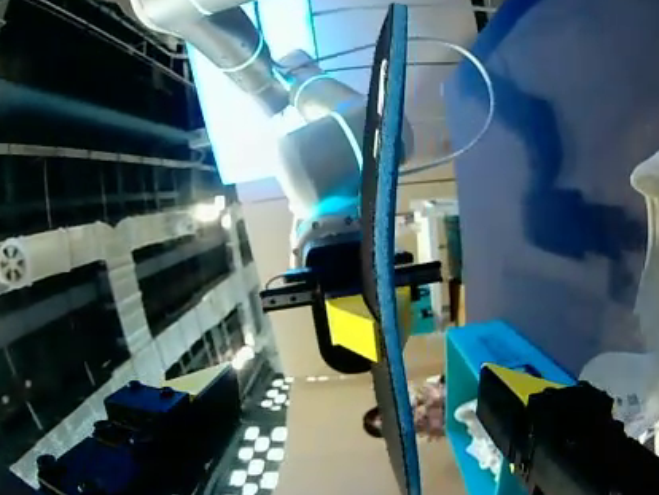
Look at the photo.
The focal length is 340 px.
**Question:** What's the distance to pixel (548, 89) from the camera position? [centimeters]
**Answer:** 38.0

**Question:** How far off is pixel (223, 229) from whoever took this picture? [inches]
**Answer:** 298.6

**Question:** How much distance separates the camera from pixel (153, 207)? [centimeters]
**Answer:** 549.4

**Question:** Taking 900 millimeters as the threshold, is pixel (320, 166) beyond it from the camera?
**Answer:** no

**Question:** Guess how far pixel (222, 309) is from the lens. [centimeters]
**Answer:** 725.4

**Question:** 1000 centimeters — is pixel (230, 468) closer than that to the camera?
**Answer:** yes

